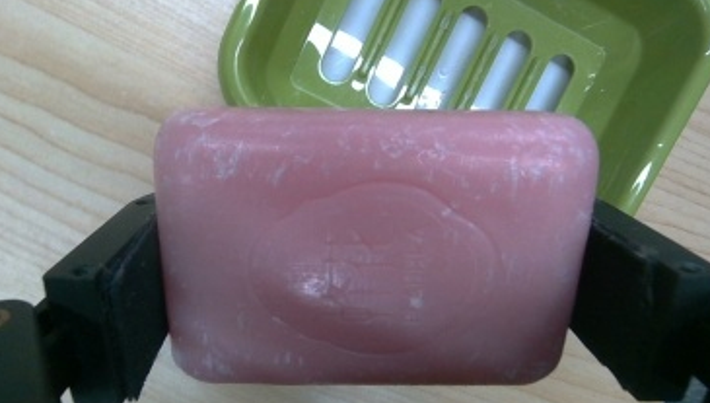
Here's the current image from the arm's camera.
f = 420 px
Operator: Taking 70mm as the threshold, is the green slotted soap dish at (652, 55) beyond it from the camera? Return a boolean.
Robot: true
Operator: Which one is more in the foreground, the surface at (170, 55) or the pink soap bar at (378, 246)?
Robot: the pink soap bar at (378, 246)
Operator: What depth would a depth sensor at the camera report for the surface at (545, 296) (mm)?
Robot: about 73mm
Operator: From the camera, how far is the surface at (341, 176) (mm)?
Robot: about 65mm
Operator: Report the depth value at the surface at (117, 285). Answer in mm.
Robot: about 62mm
Operator: How far from the camera would you say the surface at (386, 400) is (mm)?
Robot: about 162mm
